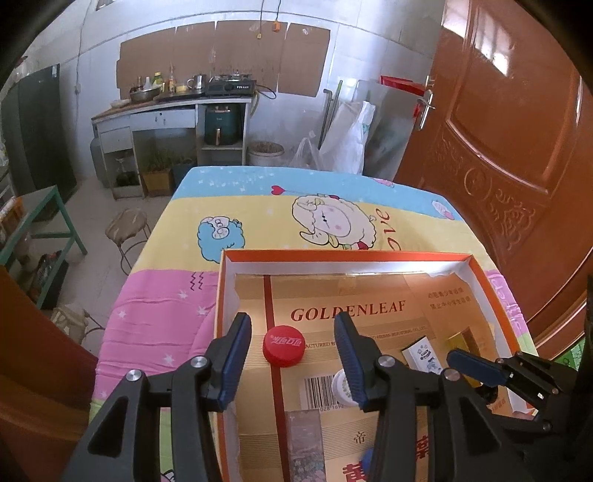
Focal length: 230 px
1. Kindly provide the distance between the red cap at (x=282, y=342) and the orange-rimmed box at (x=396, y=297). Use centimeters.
12.5 centimeters
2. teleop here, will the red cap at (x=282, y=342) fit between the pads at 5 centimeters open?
yes
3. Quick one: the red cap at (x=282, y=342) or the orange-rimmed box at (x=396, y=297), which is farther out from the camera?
the orange-rimmed box
